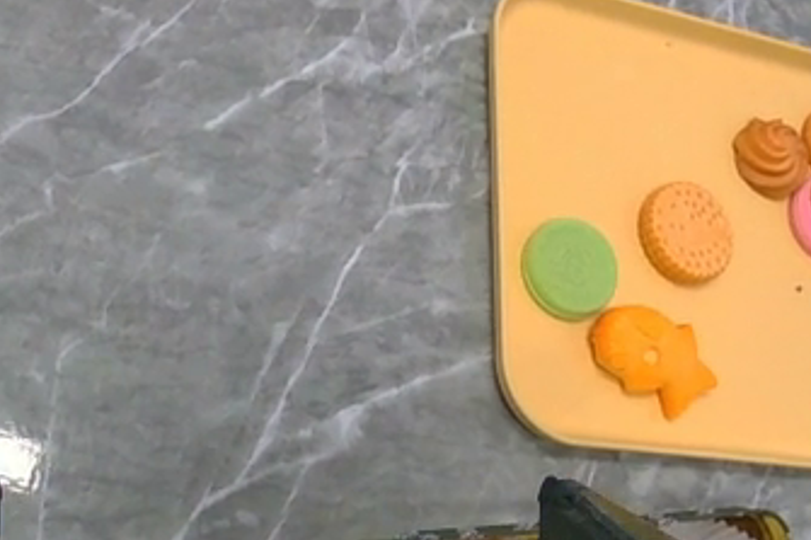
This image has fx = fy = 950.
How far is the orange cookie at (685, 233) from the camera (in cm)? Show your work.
Physical size ≈ 4.8 cm
Endpoints: (661, 186), (708, 279)
Apparent size = √((708 - 661)² + (279 - 186)²) = 104 px
Distance from the camera = focal length · physical size / apparent size = 950 · 4.8 / 104 = 43.8 cm
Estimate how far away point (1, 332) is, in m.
0.338
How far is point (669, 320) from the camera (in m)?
0.415
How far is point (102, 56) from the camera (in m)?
0.373
